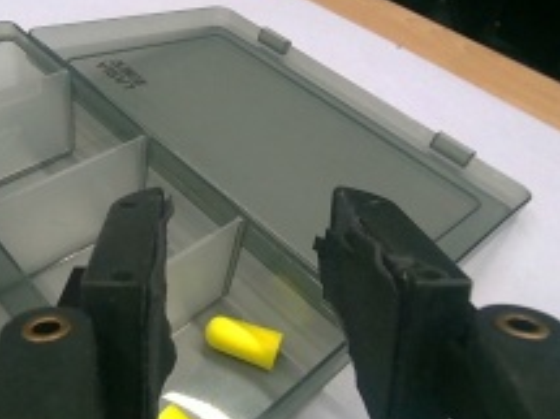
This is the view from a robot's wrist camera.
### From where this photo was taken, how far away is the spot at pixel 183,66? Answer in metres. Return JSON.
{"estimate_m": 0.295}

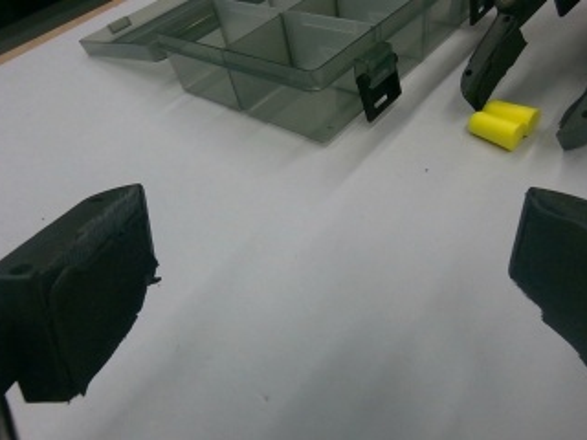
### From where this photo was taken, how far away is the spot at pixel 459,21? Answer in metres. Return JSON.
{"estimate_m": 0.258}

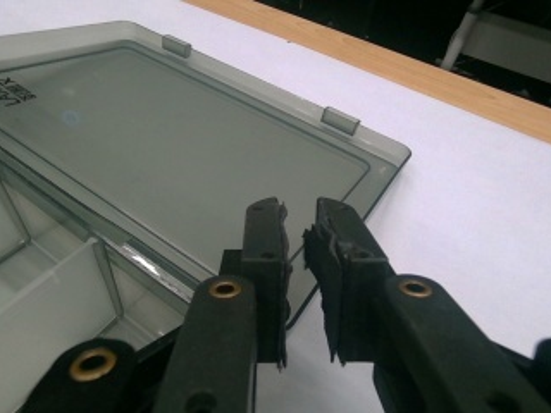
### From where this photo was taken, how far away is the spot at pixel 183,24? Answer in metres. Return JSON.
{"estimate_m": 0.279}

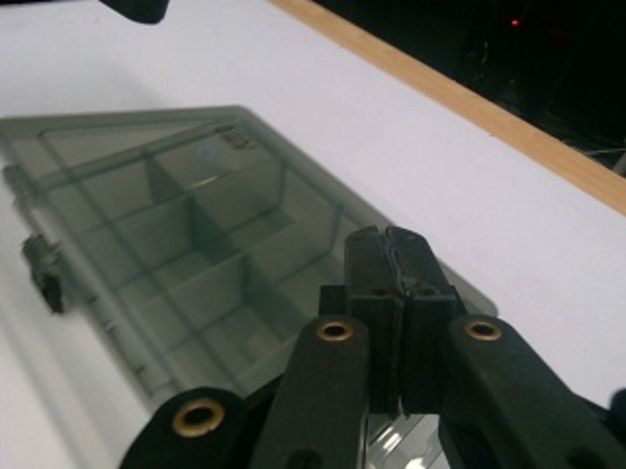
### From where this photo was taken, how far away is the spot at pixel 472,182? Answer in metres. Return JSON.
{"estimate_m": 0.329}

